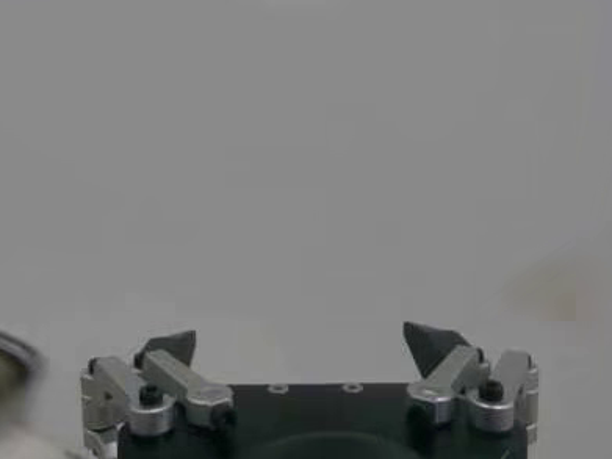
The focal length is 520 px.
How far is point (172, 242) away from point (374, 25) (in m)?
0.354

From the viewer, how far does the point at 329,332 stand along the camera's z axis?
1.937 feet

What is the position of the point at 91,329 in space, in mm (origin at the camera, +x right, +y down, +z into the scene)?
(-274, 128, 646)

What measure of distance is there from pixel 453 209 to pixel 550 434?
0.831ft

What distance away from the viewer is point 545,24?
56.7cm

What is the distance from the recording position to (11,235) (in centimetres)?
66.2

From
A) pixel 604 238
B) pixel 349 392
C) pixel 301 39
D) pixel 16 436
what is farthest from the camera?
pixel 301 39

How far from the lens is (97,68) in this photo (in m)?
0.640

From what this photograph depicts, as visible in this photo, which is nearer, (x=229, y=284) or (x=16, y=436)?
(x=16, y=436)

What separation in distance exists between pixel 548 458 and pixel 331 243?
31.6cm

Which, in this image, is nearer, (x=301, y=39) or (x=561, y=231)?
(x=561, y=231)

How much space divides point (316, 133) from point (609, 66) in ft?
1.050

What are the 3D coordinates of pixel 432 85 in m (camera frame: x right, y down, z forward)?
(0.142, -0.162, 0.585)

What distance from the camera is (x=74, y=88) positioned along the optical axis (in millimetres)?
644

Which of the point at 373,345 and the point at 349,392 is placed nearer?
the point at 349,392

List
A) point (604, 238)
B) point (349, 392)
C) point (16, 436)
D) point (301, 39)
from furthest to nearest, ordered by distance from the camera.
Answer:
point (301, 39)
point (604, 238)
point (16, 436)
point (349, 392)

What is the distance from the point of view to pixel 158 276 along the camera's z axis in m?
0.638

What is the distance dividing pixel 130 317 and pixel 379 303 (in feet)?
1.015

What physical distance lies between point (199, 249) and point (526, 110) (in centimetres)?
40.7

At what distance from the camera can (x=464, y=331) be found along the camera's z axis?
1.863ft

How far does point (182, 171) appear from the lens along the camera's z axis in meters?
0.634

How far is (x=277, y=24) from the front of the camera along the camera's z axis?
0.623 metres

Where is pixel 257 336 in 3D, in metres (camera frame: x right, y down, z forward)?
(-0.058, 0.124, 0.605)
